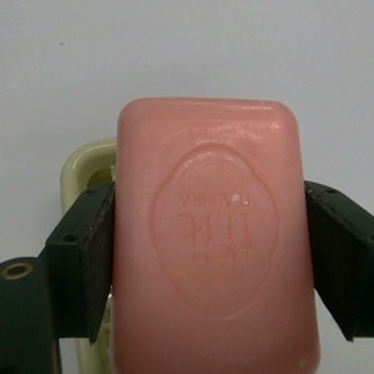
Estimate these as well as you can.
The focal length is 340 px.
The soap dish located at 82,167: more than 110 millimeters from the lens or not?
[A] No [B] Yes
[B]
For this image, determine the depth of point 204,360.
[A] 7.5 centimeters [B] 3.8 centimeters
[A]
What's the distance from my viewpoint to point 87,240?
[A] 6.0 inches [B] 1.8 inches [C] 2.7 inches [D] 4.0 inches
[C]
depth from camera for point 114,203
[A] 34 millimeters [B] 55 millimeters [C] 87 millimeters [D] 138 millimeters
[C]
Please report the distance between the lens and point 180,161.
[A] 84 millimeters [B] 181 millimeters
[A]
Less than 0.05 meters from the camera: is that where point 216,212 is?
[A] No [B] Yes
[A]
